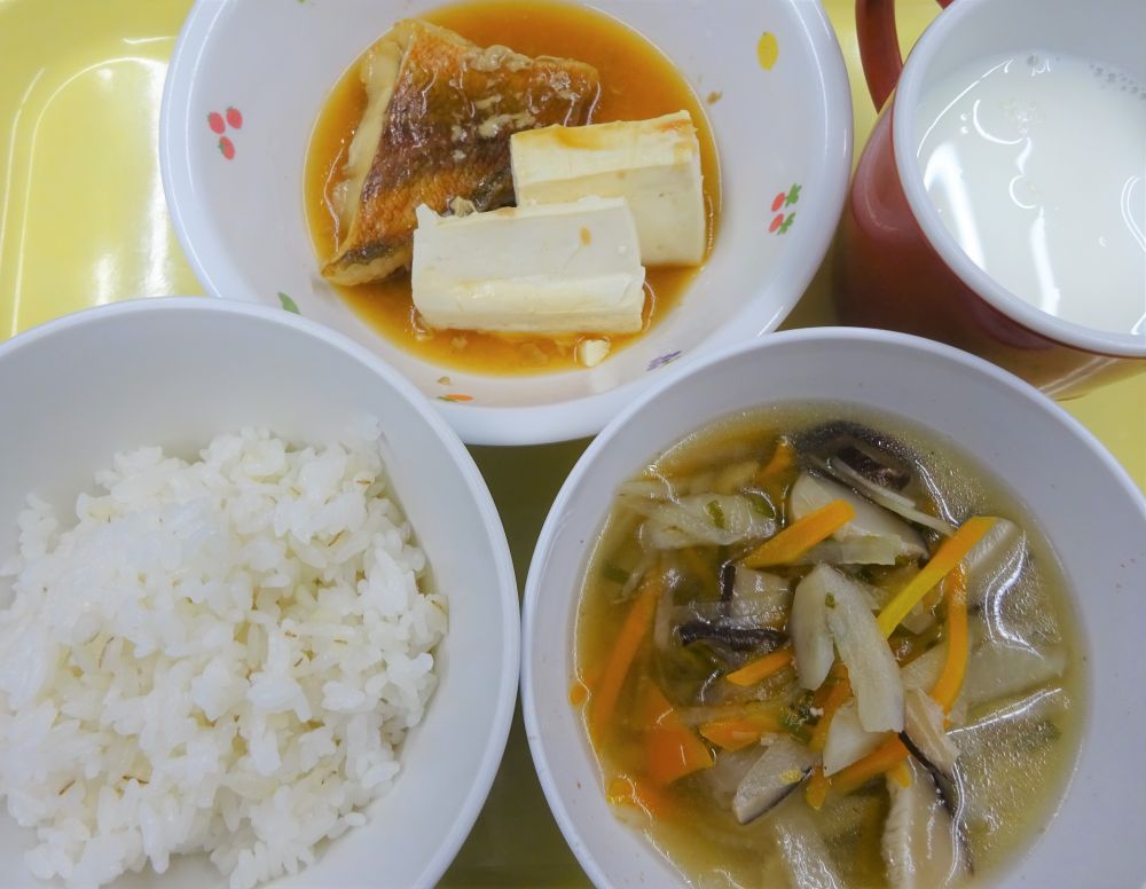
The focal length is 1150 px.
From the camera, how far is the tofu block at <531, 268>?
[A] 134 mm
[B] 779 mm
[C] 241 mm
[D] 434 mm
[C] 241 mm
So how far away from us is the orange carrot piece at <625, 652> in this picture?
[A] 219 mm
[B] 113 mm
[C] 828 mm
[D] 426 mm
[A] 219 mm
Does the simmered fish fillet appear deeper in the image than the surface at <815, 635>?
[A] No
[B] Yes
[B] Yes
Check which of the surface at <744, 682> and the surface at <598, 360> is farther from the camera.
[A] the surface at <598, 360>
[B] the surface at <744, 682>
[A] the surface at <598, 360>
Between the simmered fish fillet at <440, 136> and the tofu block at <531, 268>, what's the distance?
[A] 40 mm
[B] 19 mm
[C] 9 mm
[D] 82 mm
[A] 40 mm
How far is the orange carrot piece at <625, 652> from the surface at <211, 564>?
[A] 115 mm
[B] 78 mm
[B] 78 mm
